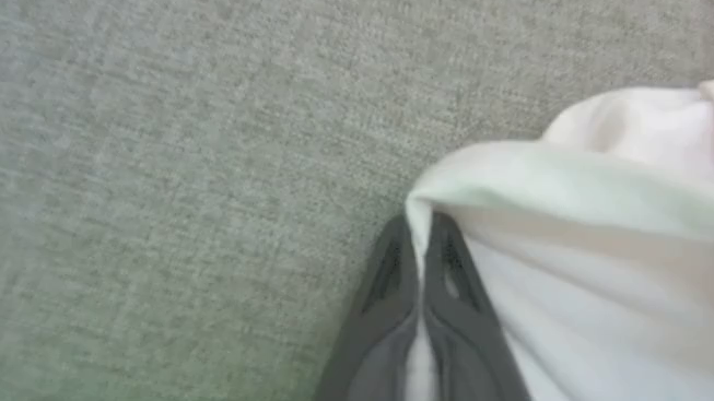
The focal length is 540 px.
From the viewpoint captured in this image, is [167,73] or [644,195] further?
[167,73]

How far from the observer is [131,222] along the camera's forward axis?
91mm

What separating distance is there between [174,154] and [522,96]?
0.065 m

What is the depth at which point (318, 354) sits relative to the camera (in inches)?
3.51

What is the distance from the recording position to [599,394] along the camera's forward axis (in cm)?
8.4

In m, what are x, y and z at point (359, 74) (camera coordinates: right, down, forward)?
(0.001, -0.024, 0.100)

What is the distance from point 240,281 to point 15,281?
35mm

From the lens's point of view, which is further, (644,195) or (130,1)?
(130,1)

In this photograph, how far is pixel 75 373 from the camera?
0.086 metres

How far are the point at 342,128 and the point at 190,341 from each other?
0.044 m

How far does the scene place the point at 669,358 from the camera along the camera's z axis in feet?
0.265

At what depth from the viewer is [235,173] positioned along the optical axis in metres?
0.094

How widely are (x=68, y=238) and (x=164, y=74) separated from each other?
3.2 cm

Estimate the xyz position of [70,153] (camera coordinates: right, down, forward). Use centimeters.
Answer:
(-4.8, -0.8, 9.3)

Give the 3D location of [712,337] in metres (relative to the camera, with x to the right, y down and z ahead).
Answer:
(0.056, 0.022, 0.079)

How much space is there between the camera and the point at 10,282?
8.8cm

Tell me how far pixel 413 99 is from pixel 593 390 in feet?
0.196

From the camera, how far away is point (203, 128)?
0.095 m

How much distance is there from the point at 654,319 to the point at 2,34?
4.79 inches

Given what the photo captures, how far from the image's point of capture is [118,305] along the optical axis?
0.290 ft
